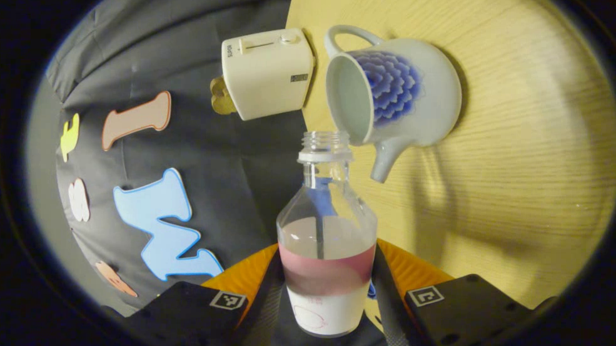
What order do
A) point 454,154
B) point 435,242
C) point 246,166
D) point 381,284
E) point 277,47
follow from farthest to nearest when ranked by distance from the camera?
point 246,166, point 277,47, point 435,242, point 454,154, point 381,284

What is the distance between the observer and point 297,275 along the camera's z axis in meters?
0.101

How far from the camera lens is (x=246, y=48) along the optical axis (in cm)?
25.0

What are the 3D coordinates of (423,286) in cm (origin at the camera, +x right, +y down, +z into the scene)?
(5.3, 6.5, 7.0)

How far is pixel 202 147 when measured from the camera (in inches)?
18.69

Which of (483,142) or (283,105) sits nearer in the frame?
(483,142)

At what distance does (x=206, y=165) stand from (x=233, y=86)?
0.284 metres

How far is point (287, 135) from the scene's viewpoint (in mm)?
516

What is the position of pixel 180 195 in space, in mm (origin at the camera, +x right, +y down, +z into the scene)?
(-343, 76, 457)

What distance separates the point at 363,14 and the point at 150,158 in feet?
2.000

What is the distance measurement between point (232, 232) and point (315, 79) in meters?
0.458

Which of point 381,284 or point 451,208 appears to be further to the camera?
point 451,208

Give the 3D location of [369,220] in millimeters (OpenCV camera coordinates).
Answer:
(32, 29, 101)

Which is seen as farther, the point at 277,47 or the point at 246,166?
the point at 246,166

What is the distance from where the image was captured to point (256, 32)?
39.3 cm

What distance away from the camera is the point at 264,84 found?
298 mm

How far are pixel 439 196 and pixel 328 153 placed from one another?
126 mm

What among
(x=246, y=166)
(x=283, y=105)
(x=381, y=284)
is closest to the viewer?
(x=381, y=284)

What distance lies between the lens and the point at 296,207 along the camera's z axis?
0.348ft

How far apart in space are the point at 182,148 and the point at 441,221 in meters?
0.576

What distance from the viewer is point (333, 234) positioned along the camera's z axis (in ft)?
0.310

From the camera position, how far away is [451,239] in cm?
14.4
